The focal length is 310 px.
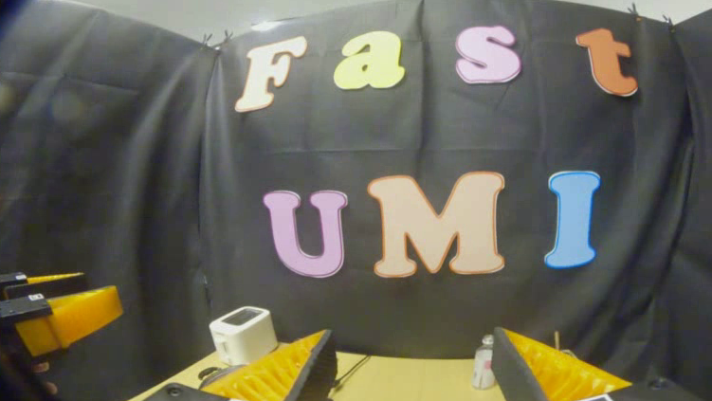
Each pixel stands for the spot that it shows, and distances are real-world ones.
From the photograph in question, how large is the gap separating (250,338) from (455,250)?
0.672 metres

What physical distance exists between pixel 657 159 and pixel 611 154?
0.171 meters

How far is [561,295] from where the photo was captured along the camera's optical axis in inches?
26.71

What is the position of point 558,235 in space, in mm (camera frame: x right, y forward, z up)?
(544, 686, -108)

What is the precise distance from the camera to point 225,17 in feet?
4.520

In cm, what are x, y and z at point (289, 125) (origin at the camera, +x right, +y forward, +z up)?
(-22.0, 94.2, 27.1)

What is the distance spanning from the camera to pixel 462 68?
2.613ft

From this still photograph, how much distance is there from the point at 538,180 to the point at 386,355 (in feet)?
2.487

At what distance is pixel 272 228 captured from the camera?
0.937m

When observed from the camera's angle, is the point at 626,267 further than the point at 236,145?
No

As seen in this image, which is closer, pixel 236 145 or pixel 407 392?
pixel 407 392

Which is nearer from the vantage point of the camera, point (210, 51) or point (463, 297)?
point (463, 297)

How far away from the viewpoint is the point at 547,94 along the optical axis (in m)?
0.702

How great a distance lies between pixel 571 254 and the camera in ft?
2.202

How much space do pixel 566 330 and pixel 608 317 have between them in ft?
0.488

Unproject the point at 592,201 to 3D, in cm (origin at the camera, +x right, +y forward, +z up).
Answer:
(64.3, 65.4, 0.2)

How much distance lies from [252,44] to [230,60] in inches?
4.50

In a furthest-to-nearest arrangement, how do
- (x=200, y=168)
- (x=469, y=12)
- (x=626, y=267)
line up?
(x=200, y=168), (x=469, y=12), (x=626, y=267)

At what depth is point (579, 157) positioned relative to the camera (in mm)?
669

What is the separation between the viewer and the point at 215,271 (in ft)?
3.370

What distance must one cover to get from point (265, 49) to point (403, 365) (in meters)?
1.326

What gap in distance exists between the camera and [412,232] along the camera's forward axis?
0.819 meters

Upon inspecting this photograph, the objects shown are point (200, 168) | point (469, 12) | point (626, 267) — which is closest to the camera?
point (626, 267)
